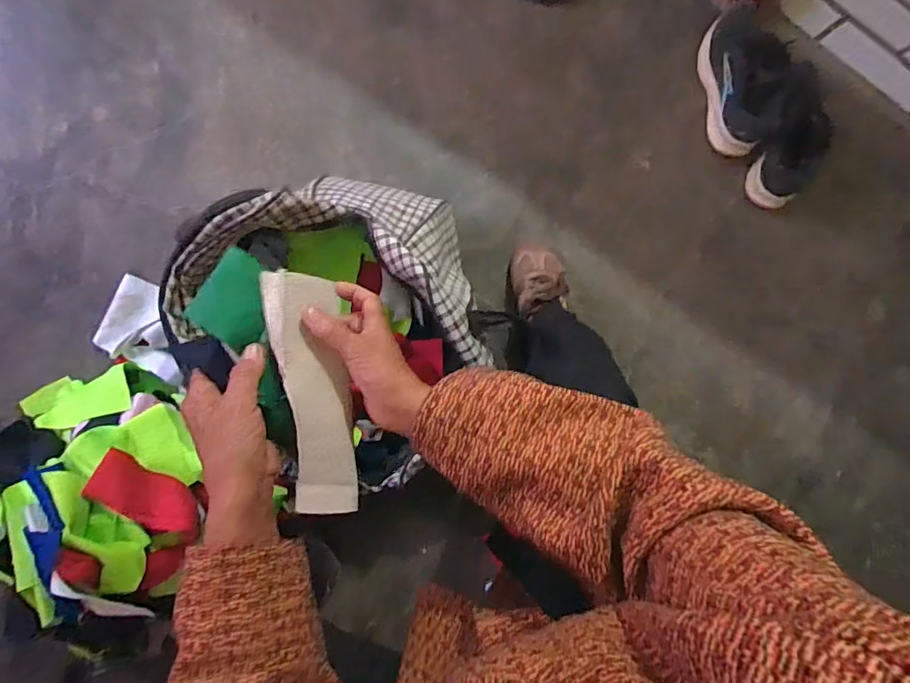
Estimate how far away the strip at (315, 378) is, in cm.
41.6
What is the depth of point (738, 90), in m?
0.821
